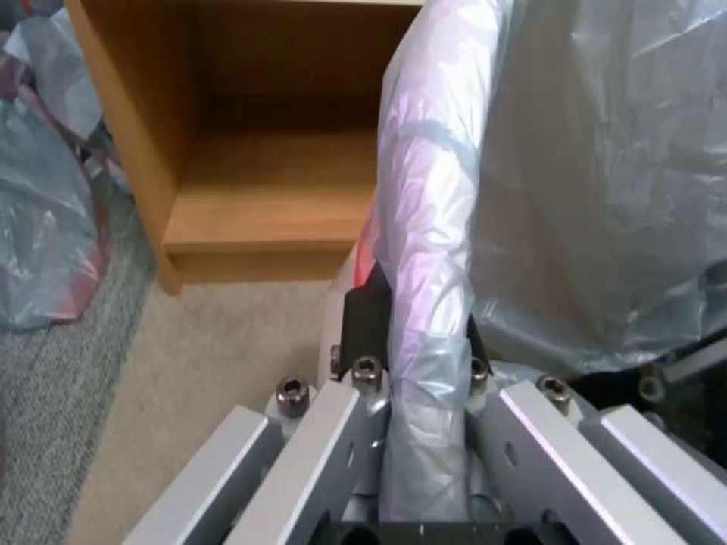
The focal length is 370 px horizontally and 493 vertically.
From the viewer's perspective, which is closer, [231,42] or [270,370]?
[270,370]

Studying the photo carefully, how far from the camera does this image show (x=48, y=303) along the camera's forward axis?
1.467ft

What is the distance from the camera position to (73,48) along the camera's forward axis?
578 mm

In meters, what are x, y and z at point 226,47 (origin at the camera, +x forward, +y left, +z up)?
(0.602, 0.224, 0.277)

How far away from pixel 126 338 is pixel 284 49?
40.6 cm

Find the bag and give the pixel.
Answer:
[424, 250]

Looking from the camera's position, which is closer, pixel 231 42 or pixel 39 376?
pixel 39 376

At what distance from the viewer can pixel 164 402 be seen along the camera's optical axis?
0.41m

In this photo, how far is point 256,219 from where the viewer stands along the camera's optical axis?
0.48m

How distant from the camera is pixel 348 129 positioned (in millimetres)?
600

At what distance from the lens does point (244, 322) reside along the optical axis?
47.2 cm

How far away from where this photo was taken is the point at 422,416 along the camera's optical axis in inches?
3.61

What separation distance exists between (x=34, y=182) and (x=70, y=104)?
0.380 ft

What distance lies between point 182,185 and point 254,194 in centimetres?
9.9

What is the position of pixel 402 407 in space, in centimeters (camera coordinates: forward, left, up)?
(9.4, -1.0, -2.5)

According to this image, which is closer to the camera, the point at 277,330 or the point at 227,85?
the point at 277,330

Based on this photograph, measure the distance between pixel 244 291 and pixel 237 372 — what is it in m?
0.09

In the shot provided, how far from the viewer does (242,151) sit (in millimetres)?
553
